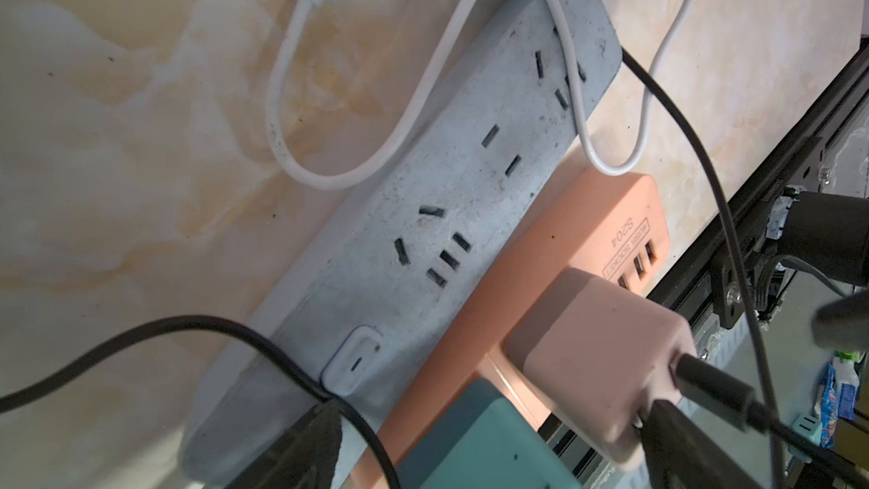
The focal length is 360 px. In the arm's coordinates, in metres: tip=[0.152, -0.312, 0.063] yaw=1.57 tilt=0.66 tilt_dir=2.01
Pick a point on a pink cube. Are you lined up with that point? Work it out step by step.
Pink cube: at (597, 357)
Spot straight below the gripper: (434, 372)
Error right in the image ~ 0.033 m
Error up in the image ~ 0.012 m
Image right, in the arm's axes = (cos(yaw), sin(yaw)) = (cos(1.57), sin(1.57)) = (0.001, 1.000)
Image up, in the arm's axes = (-sin(yaw), cos(yaw)) = (-1.000, 0.001)
Move = error right * image right + error up * image up = 0.033 * (0.001, 1.000) + 0.012 * (-1.000, 0.001) = (-0.012, 0.033) m
Goal = tip + move = (0.152, -0.312) + (-0.012, 0.033) = (0.140, -0.279) m
Distance to move = sqrt((-0.012)**2 + 0.033**2) = 0.035 m
Lined up (within 0.02 m)? 0.035 >= 0.02, so no
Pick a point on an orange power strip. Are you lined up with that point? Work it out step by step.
Orange power strip: at (591, 244)
Spot straight below the gripper: (434, 372)
Error right in the image ~ 0.067 m
Error up in the image ~ 0.032 m
Image right, in the arm's axes = (cos(yaw), sin(yaw)) = (cos(1.57), sin(1.57)) = (0.001, 1.000)
Image up, in the arm's axes = (-sin(yaw), cos(yaw)) = (-1.000, 0.001)
Move = error right * image right + error up * image up = 0.067 * (0.001, 1.000) + 0.032 * (-1.000, 0.001) = (-0.032, 0.067) m
Goal = tip + move = (0.152, -0.312) + (-0.032, 0.067) = (0.120, -0.245) m
Distance to move = sqrt((-0.032)**2 + 0.067**2) = 0.074 m
Lined up (within 0.02 m)? 0.074 >= 0.02, so no
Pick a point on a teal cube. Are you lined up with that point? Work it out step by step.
Teal cube: at (497, 467)
Spot straight below the gripper: (434, 372)
Error right in the image ~ 0.001 m
Error up in the image ~ -0.008 m
Image right, in the arm's axes = (cos(yaw), sin(yaw)) = (cos(1.57), sin(1.57)) = (0.001, 1.000)
Image up, in the arm's axes = (-sin(yaw), cos(yaw)) = (-1.000, 0.001)
Move = error right * image right + error up * image up = 0.001 * (0.001, 1.000) + (-0.008) * (-1.000, 0.001) = (0.008, 0.001) m
Goal = tip + move = (0.152, -0.312) + (0.008, 0.001) = (0.160, -0.311) m
Distance to move = sqrt(0.008**2 + 0.001**2) = 0.008 m
Lined up (within 0.02 m)? 0.008 < 0.02, so yes
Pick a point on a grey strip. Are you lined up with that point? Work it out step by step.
Grey strip: at (470, 191)
Spot straight below the gripper: (434, 372)
Error right in the image ~ 0.012 m
Error up in the image ~ 0.055 m
Image right, in the arm's axes = (cos(yaw), sin(yaw)) = (cos(1.57), sin(1.57)) = (0.001, 1.000)
Image up, in the arm's axes = (-sin(yaw), cos(yaw)) = (-1.000, 0.001)
Move = error right * image right + error up * image up = 0.012 * (0.001, 1.000) + 0.055 * (-1.000, 0.001) = (-0.055, 0.012) m
Goal = tip + move = (0.152, -0.312) + (-0.055, 0.012) = (0.097, -0.300) m
Distance to move = sqrt((-0.055)**2 + 0.012**2) = 0.056 m
Lined up (within 0.02 m)? 0.056 >= 0.02, so no
